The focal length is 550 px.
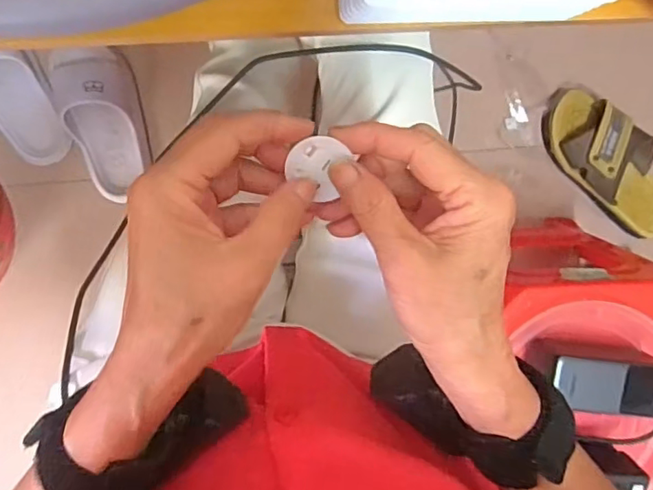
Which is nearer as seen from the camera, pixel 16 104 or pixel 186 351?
pixel 186 351

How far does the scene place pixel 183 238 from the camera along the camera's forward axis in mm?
216

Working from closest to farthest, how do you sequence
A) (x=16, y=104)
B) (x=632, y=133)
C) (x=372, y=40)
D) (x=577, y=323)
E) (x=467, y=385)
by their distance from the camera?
1. (x=467, y=385)
2. (x=372, y=40)
3. (x=577, y=323)
4. (x=16, y=104)
5. (x=632, y=133)

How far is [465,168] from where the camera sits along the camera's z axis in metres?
0.233

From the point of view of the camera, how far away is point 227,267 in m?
0.218

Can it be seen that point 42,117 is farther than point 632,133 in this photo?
No

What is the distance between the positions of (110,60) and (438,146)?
612 mm

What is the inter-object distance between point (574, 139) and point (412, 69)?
47.8 centimetres

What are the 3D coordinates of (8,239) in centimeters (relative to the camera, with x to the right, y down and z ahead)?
(-42.8, -1.0, 72.2)

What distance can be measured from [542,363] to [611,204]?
1.203 ft

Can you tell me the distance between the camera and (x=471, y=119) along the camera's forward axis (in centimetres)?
82.1

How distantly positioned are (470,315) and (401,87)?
25.6cm

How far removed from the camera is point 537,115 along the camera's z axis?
0.834 m

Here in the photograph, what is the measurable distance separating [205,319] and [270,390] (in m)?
0.128

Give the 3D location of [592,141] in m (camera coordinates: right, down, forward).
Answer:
(0.392, -0.156, 0.807)

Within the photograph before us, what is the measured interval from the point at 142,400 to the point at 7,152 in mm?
640

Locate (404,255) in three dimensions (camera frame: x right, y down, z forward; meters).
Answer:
(0.033, 0.003, 0.235)

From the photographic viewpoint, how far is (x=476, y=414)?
262 mm

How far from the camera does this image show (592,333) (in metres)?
0.603

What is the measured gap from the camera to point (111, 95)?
69.5 cm

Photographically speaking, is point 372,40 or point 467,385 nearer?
point 467,385

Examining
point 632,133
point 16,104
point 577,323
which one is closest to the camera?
point 577,323

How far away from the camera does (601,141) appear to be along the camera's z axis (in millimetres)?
803
